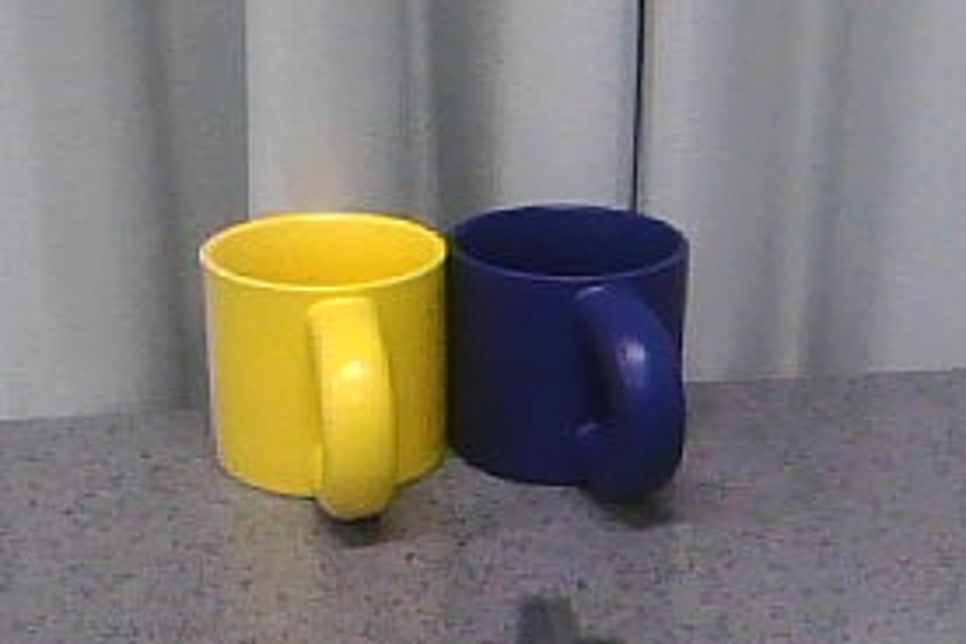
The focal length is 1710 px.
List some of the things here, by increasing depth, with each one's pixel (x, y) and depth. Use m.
yellow mug: [323, 330], 0.577 m
dark blue mug: [565, 323], 0.595 m

